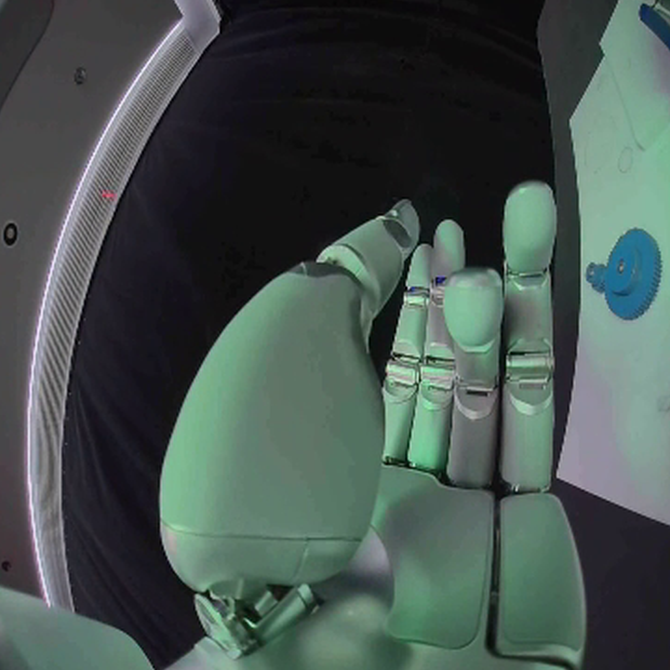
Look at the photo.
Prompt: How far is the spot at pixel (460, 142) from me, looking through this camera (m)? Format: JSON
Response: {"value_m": 0.572}

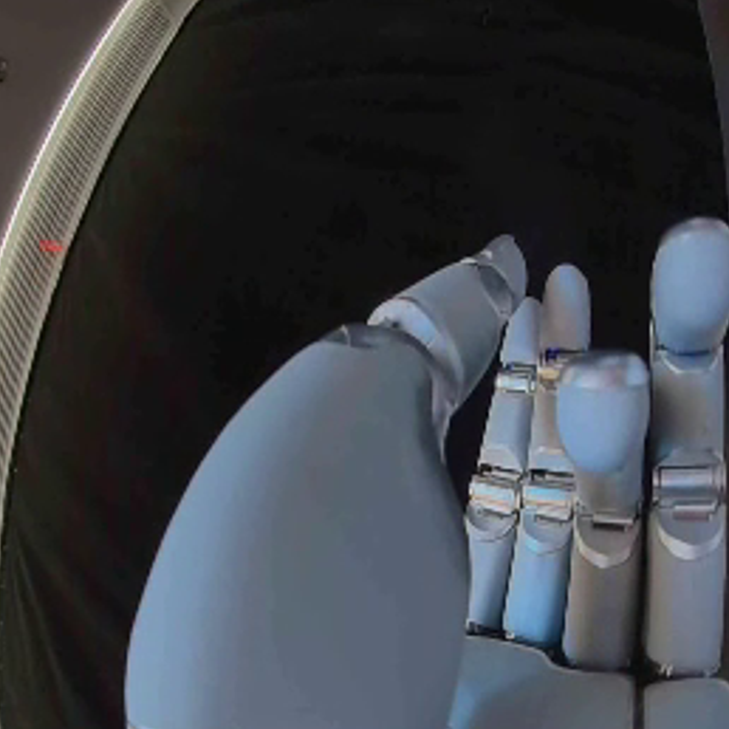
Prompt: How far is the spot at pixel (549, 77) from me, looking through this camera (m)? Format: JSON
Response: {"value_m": 0.644}

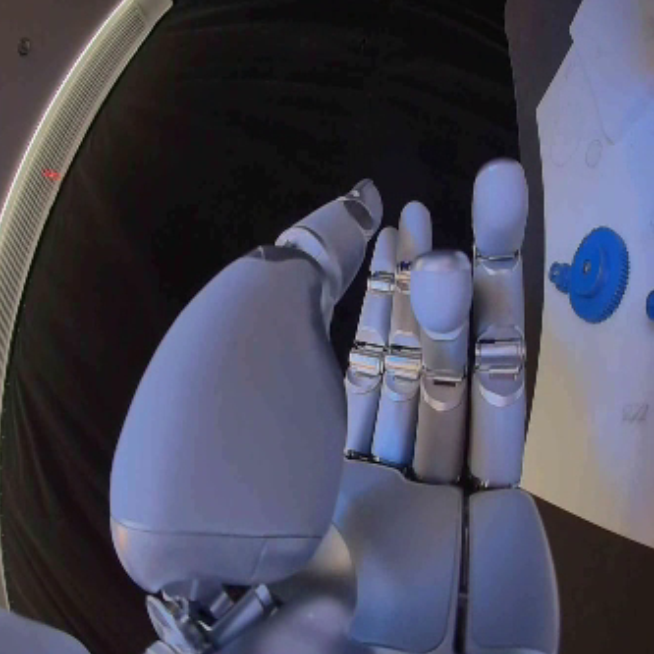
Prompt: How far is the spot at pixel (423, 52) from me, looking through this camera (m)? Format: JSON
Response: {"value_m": 0.645}

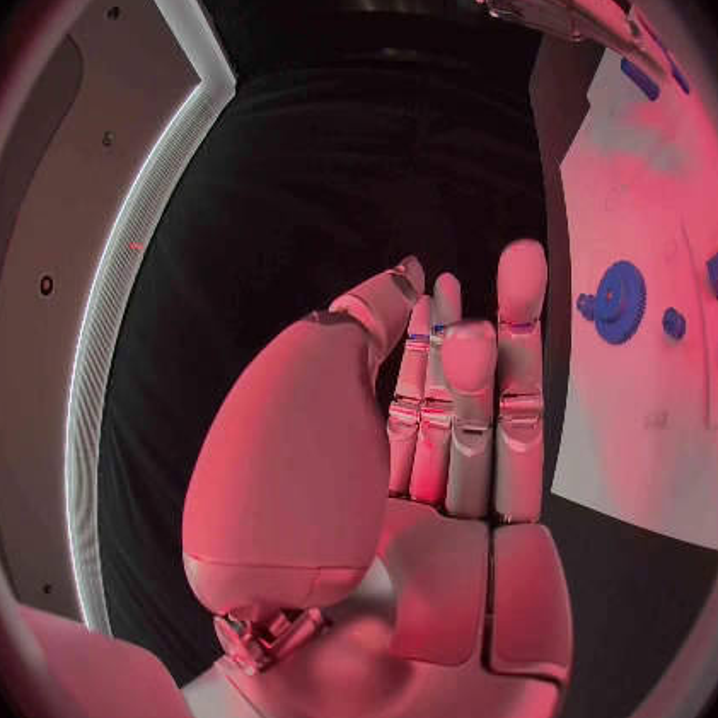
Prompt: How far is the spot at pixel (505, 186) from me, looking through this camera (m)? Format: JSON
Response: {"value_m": 0.577}

